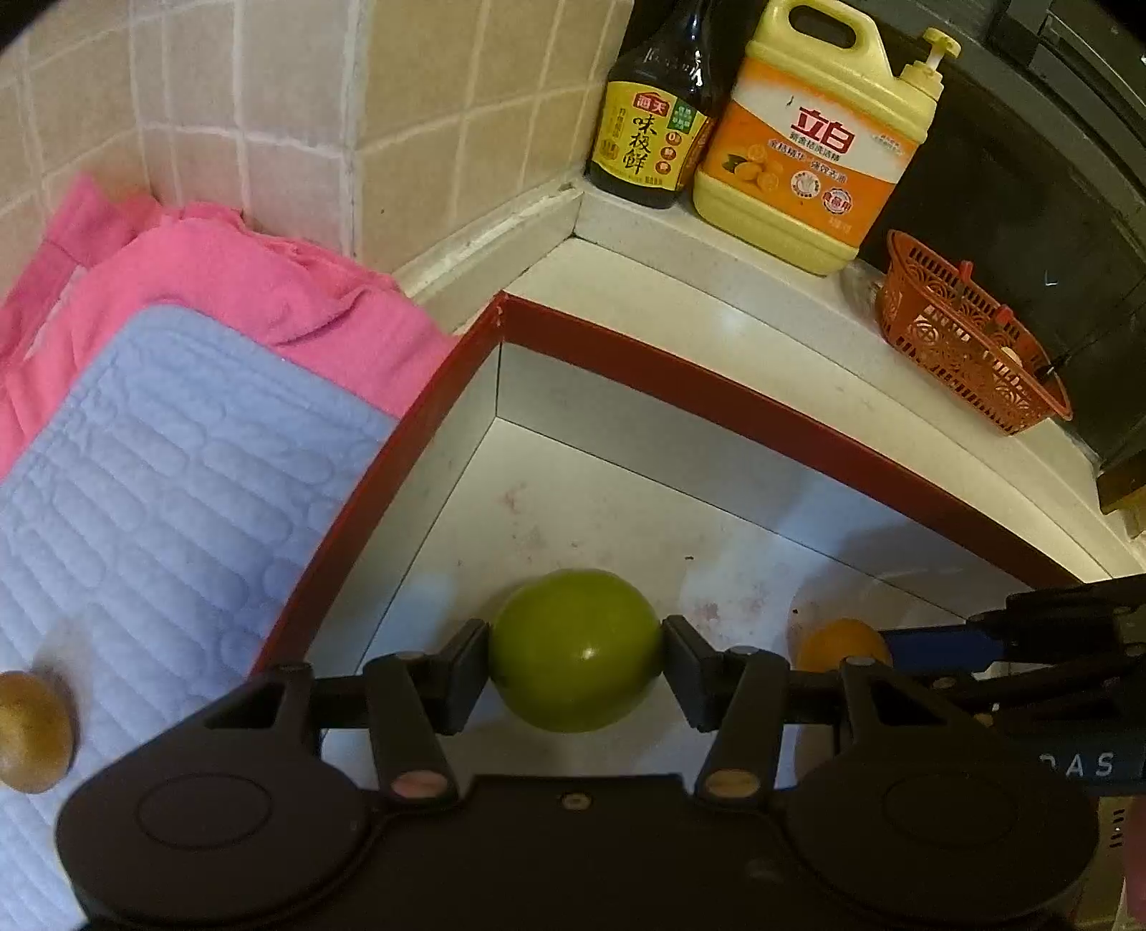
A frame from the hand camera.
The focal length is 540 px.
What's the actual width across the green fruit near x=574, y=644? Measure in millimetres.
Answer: 45 mm.
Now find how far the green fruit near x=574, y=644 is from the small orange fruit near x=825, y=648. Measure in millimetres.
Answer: 98 mm.
